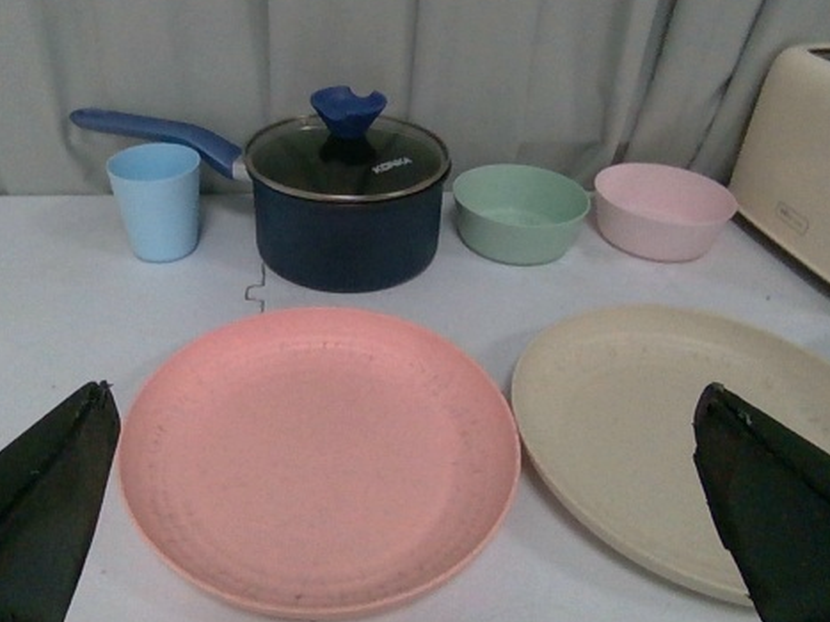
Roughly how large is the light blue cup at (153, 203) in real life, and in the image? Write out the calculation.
Physical span ≈ 10.3 cm
Opposite edges: (153, 143), (153, 262)
Apparent span = 262 − 143 = 119 px
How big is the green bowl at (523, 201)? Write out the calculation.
Physical span ≈ 11.1 cm
Opposite edges: (455, 214), (585, 214)
Apparent span = 585 − 455 = 130 px
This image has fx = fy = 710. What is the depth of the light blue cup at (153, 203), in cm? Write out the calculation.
Depth = focal length × physical span ÷ apparent span = 710 × 10.3 ÷ 119 = 61.5 cm
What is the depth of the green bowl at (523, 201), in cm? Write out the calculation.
Depth = focal length × physical span ÷ apparent span = 710 × 11.1 ÷ 130 = 60.6 cm
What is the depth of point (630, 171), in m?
0.68
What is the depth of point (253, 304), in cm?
56.1
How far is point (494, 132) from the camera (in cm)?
66.6
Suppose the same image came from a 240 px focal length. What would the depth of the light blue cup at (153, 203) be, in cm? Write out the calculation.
Depth = focal length × physical span ÷ apparent span = 240 × 10.3 ÷ 119 = 20.8 cm
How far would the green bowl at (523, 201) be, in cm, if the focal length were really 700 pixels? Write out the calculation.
Depth = focal length × physical span ÷ apparent span = 700 × 11.1 ÷ 130 = 59.8 cm
